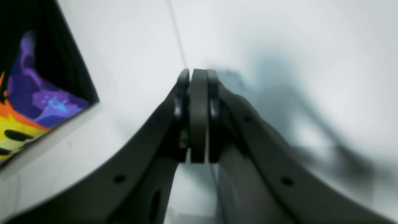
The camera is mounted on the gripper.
Q1. depth from camera for the spot at (35, 122)
A1. Approximately 0.191 metres

Q2. depth from camera for the spot at (268, 140)
A2. Approximately 0.073 metres

Q3. depth from camera for the spot at (233, 119)
A3. Approximately 0.083 metres

